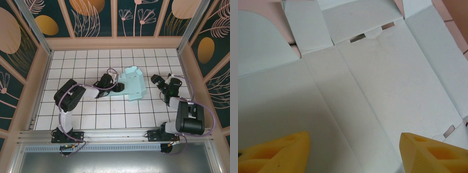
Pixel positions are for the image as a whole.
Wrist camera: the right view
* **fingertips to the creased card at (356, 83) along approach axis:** 0.059 meters.
